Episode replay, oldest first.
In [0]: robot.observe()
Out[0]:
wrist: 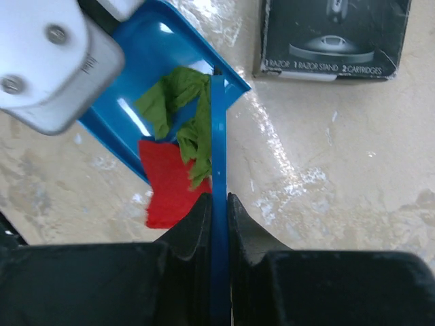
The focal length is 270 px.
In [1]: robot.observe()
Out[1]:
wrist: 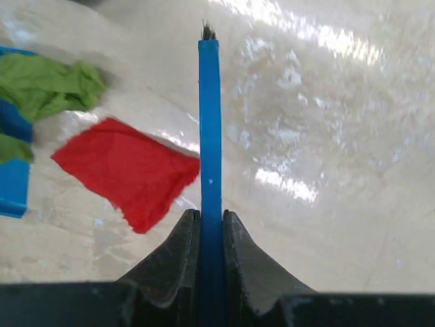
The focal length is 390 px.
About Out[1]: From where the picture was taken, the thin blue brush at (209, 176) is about 0.132 m away.
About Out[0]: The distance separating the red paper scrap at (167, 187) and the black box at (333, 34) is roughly 0.176 m.
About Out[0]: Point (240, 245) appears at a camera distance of 0.079 m.
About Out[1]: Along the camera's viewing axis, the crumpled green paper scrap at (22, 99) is 0.259 m out.
